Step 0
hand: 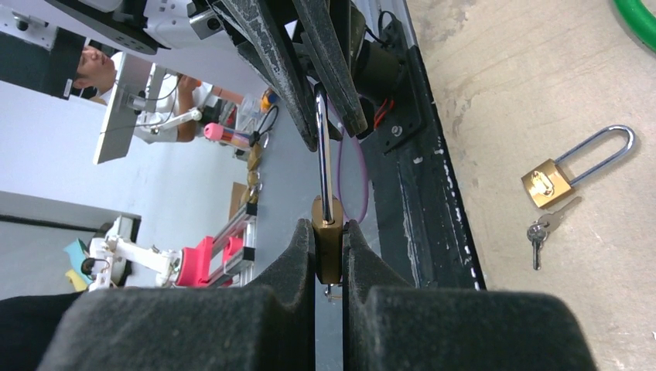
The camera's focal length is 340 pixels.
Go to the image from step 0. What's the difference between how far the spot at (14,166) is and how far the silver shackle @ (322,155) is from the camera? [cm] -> 200.3 cm
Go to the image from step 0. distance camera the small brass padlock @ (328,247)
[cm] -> 10.7 cm
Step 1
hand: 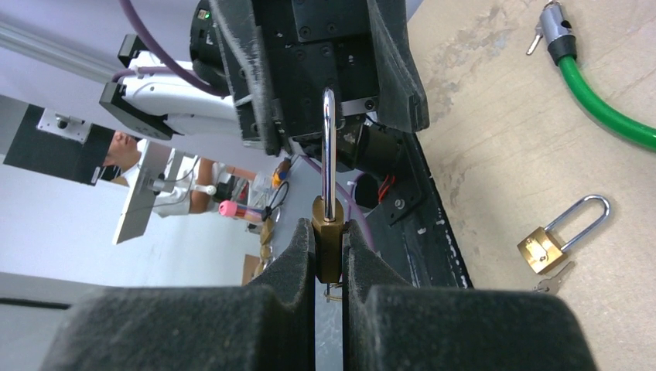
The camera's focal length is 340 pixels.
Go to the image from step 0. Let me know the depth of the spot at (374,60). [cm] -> 40.0 cm
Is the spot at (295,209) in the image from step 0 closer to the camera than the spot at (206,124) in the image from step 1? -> no
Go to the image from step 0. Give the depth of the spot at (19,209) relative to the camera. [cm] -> 218.3 cm
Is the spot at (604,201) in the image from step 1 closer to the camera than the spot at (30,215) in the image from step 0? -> yes
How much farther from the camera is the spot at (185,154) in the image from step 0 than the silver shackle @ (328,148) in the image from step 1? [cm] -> 270.5 cm
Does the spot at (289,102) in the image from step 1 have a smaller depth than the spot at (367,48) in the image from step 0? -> yes
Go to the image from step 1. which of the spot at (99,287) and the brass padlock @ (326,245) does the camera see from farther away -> the spot at (99,287)
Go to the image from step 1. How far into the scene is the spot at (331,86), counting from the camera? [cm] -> 19.0 cm
